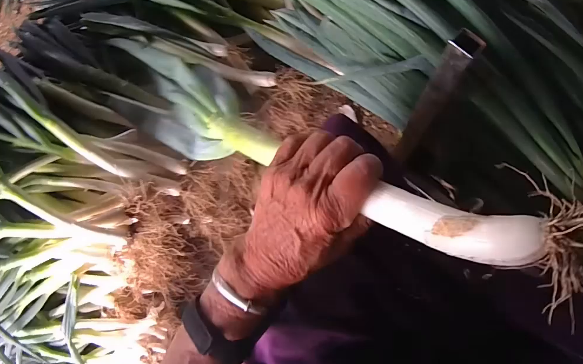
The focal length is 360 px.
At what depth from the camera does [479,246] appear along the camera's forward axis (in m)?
0.165

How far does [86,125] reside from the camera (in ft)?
2.237

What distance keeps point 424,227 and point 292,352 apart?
0.225 metres

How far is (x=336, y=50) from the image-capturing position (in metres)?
0.513

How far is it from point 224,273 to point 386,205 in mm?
134

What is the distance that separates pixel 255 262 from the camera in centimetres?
25.7

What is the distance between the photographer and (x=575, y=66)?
1.161 ft

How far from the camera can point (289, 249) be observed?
0.792 ft

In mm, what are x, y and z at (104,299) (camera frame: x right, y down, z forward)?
(-432, 243, 699)

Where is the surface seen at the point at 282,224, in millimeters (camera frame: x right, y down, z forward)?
(-6, 28, 242)

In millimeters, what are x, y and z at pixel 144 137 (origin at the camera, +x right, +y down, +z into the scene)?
(-288, -87, 657)

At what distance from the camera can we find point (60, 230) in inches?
21.02

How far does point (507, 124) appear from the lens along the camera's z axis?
13.72 inches

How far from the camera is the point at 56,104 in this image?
0.685m

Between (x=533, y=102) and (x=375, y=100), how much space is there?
0.772 ft
